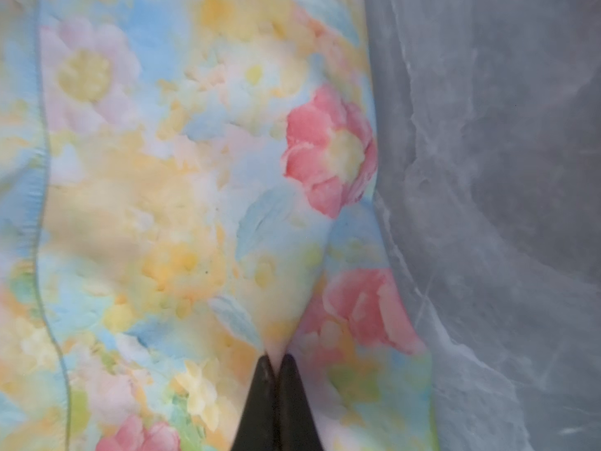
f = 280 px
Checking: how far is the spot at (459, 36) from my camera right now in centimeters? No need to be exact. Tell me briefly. Roughly 14 cm.
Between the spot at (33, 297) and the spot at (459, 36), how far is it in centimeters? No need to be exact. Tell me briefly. My estimate is 22 cm.
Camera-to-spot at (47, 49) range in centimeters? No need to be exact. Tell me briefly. The depth is 10 cm.
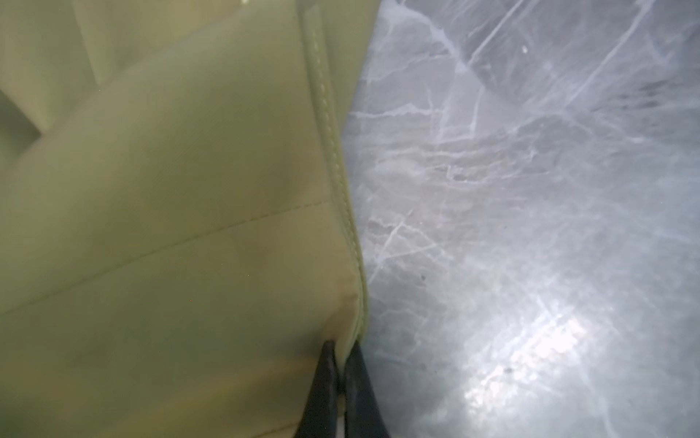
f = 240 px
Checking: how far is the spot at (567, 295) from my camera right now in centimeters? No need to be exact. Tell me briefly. Roughly 9 cm.
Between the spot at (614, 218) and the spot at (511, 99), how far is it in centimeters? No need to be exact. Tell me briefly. My estimate is 5 cm.
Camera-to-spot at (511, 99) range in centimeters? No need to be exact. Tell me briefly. The depth is 10 cm.
